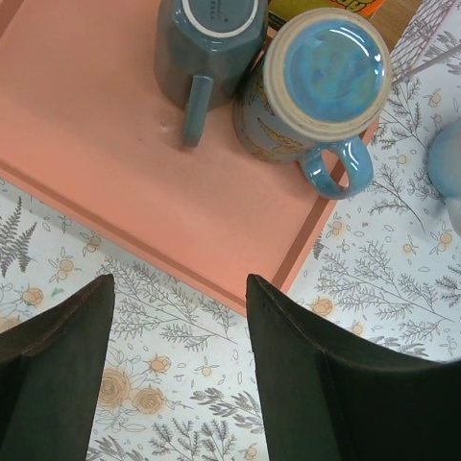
1. Measuring x from the photo's centre, increasing to the right, is the mug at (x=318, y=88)'s horizontal error positive or negative?
positive
2. Suppose the image were accidentally flipped top-to-bottom. On which side of centre would the mug then be, left or right?
right
3. Which side edge, left or right, would the tray at (x=49, y=100) leave the frame through if it took the shortest horizontal path out?
left
